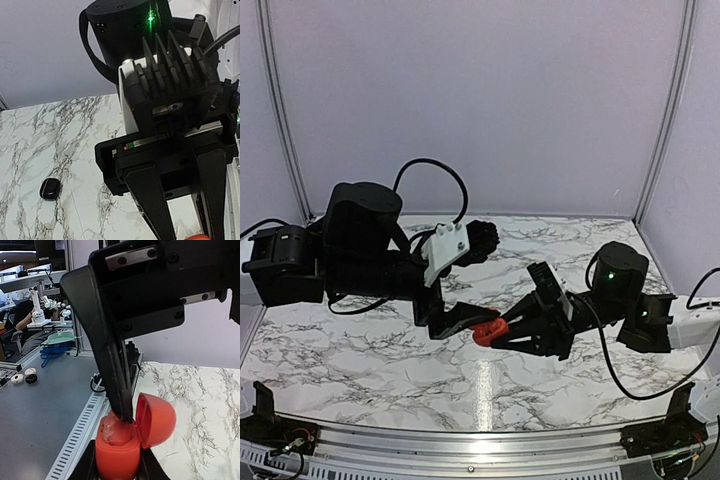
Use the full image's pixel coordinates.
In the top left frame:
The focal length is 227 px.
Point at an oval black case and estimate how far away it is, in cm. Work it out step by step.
Location: (49, 189)
Endpoints: (48, 200), (53, 177)
Size in pixels = sqrt((53 - 48)^2 + (200 - 177)^2) = 24 px
Physical size ≈ 5.4 cm
Depth = focal length * physical size / size in pixels = 227 * 5.4 / 24 = 51.1 cm
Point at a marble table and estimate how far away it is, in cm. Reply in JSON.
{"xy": [38, 135], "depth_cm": 66.0}
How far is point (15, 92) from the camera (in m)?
0.82
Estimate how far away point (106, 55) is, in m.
0.17
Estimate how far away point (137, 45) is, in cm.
16.1
